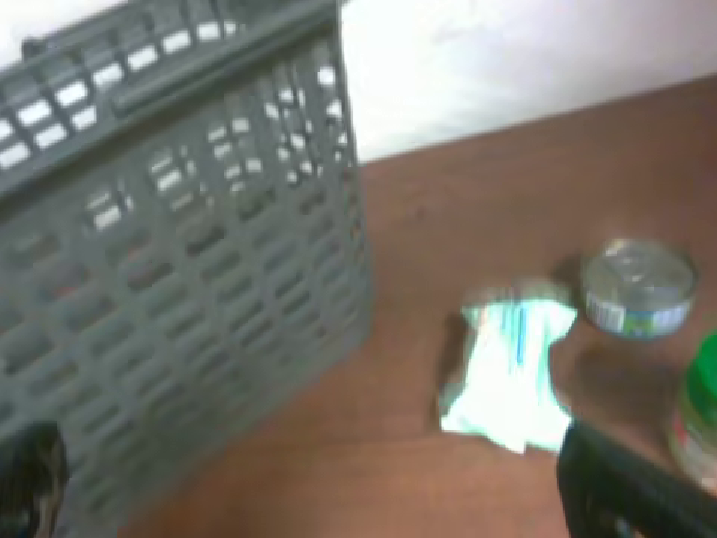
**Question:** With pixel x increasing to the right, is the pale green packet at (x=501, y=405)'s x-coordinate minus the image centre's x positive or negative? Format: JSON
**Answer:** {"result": "positive"}

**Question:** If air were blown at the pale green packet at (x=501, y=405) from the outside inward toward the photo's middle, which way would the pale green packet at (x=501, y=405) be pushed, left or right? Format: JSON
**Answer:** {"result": "left"}

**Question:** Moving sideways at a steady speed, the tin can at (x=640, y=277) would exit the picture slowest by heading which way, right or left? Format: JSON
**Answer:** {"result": "left"}

